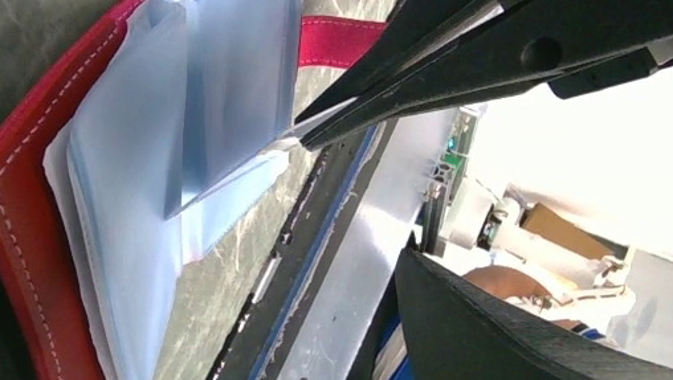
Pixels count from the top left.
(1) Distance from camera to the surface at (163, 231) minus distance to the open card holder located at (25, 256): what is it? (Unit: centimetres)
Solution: 5.4 cm.
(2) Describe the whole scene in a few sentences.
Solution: A black gripper reaches in from the right and holds a thin, clear sleeve of a red, stitched card holder that lies open on a grey, marbled surface. Beyond the worn dark edge of the surface is a silvery metal strip. In the bright background are white equipment, a green circuit board and something brown that looks like cardboard.
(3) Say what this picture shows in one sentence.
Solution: A black gripper is pinching one of the clear plastic sleeves of an open red card holder lying on a grey surface.
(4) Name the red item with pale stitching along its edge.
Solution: A card holder with plastic sleeves
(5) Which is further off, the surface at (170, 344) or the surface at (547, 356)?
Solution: The surface at (170, 344).
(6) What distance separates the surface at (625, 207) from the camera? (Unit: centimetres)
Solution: 222.3 cm.
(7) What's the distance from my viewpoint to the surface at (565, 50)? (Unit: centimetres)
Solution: 13.4 cm.
